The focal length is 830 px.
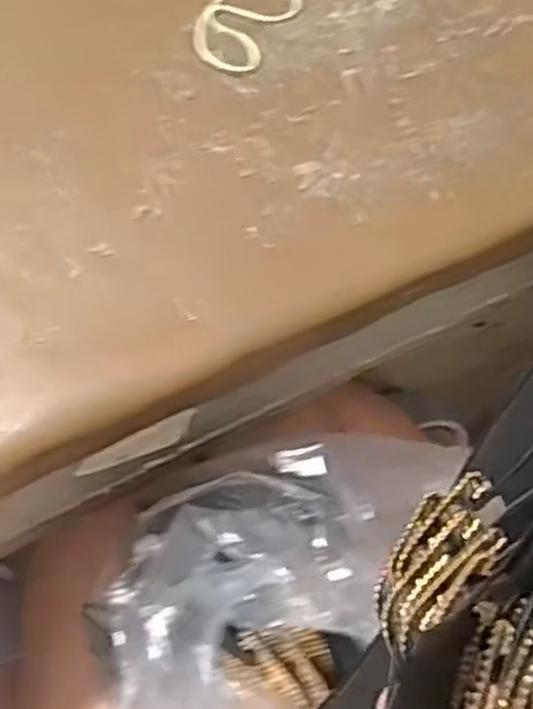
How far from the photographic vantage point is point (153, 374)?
349 millimetres

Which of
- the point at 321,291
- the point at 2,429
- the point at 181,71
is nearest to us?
the point at 2,429

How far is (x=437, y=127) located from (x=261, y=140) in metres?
0.088

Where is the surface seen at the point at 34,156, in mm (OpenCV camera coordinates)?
(-110, -94, 387)

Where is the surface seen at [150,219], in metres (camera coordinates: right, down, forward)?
(-0.053, -0.062, 0.376)

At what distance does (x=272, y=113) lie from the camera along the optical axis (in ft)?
1.325

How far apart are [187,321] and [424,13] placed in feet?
0.731

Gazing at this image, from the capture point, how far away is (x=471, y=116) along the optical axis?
40.6 centimetres

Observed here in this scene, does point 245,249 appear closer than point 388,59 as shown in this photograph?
Yes

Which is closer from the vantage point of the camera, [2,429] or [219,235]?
[2,429]

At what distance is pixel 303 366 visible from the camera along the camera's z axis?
422 mm

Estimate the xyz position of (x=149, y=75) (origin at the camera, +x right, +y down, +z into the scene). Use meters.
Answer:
(-0.059, -0.141, 0.408)

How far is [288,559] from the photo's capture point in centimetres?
38.3

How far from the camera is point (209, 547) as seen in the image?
402mm

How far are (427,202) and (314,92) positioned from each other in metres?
0.083

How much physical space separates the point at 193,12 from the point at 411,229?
0.172 metres

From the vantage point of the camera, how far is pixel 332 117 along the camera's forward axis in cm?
40.3

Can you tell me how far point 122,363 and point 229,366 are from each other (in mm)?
46

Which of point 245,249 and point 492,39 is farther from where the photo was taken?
point 492,39

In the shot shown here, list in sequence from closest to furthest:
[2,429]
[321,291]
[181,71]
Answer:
[2,429], [321,291], [181,71]

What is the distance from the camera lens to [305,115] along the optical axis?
0.404m

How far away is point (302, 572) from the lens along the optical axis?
1.235ft

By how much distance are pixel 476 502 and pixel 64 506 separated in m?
0.198
